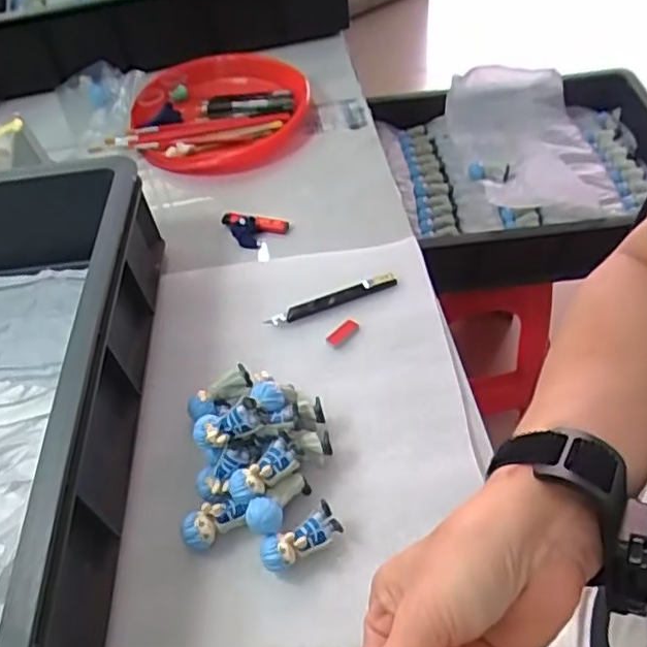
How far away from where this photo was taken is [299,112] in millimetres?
880

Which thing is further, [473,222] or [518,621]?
[473,222]

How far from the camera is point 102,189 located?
2.198ft

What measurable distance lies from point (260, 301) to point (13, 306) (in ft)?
0.90

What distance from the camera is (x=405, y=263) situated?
677 mm

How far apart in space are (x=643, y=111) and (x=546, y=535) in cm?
110.8

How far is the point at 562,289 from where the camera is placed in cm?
108.6

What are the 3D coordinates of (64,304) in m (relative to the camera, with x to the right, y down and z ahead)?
(-0.277, -0.020, 0.692)

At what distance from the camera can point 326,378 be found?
60.6 cm

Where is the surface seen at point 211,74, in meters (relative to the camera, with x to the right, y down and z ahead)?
(-0.169, -0.373, 0.969)

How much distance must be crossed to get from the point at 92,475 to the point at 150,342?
0.623ft

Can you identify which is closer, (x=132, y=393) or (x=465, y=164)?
(x=132, y=393)

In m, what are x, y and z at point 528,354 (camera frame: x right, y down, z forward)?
(0.383, 0.058, 1.198)

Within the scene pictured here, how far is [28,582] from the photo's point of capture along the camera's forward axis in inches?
15.22

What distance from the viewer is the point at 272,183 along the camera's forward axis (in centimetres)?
77.3

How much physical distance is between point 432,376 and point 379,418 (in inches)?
2.50

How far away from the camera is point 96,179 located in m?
0.66

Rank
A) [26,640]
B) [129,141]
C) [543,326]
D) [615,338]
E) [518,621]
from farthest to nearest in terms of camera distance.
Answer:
1. [543,326]
2. [129,141]
3. [26,640]
4. [615,338]
5. [518,621]

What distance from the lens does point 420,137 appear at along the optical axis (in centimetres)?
112.6

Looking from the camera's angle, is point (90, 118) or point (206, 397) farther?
point (90, 118)

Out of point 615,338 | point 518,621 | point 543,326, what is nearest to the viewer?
point 518,621

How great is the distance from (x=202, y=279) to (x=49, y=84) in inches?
21.27

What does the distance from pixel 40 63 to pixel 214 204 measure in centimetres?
43.7
